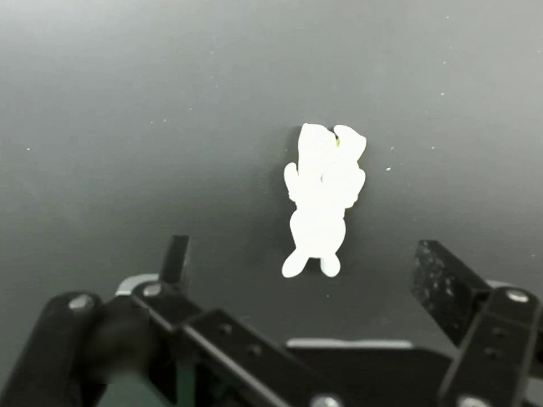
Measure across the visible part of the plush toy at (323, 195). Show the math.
True span ≈ 9.7 cm
Edges: (321, 270), (326, 127)
Apparent span = √((326 − 321)² + (270 − 127)²) = 143 px
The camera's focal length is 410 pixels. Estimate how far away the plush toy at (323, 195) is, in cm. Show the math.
Depth = focal length × true span / apparent span = 410 × 9.7 / 143 = 27.8 cm
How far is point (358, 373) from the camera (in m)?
0.088
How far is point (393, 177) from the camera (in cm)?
26.3
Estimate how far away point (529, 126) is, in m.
0.248
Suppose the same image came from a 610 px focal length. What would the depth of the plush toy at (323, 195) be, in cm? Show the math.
Depth = focal length × true span / apparent span = 610 × 9.7 / 143 = 41.4 cm
